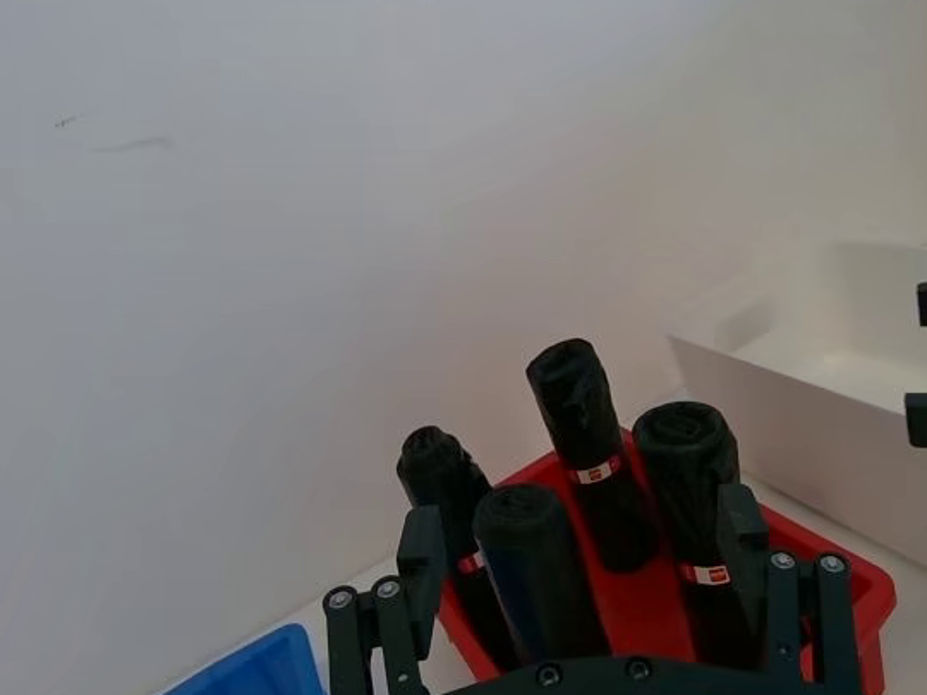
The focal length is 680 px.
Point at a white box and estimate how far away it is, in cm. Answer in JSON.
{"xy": [811, 349], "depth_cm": 60.6}
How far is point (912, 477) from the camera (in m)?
0.359
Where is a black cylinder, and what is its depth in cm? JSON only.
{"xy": [567, 374], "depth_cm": 39.4}
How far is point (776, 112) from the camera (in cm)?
66.2
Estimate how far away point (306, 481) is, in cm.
50.3
